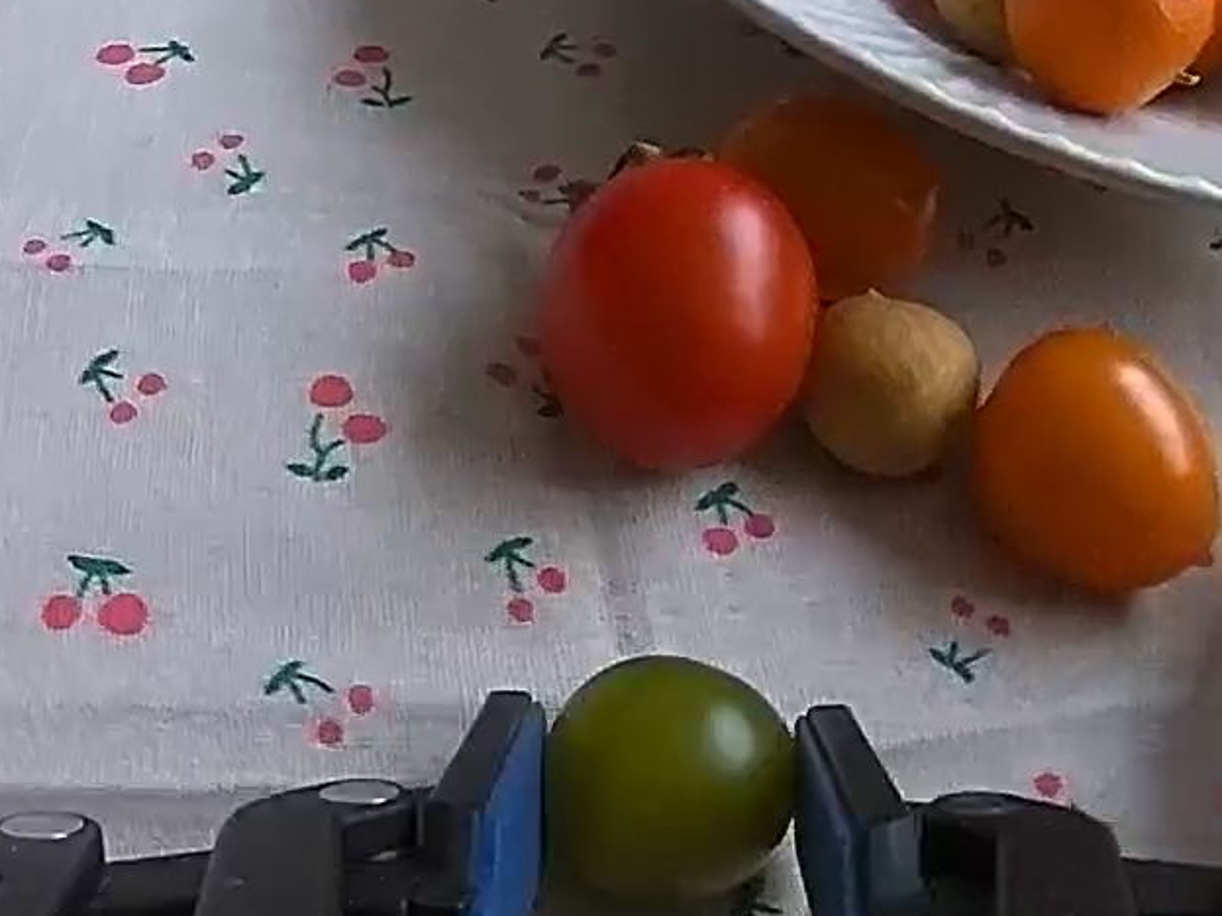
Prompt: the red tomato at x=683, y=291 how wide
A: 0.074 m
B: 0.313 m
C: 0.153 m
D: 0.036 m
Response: D

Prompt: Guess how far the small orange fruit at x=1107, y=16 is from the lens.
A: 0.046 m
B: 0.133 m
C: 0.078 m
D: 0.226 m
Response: D

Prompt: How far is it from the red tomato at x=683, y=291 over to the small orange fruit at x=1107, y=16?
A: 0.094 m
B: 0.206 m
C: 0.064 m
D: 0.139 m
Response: A

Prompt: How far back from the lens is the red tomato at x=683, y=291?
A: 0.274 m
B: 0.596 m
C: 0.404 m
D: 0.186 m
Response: D

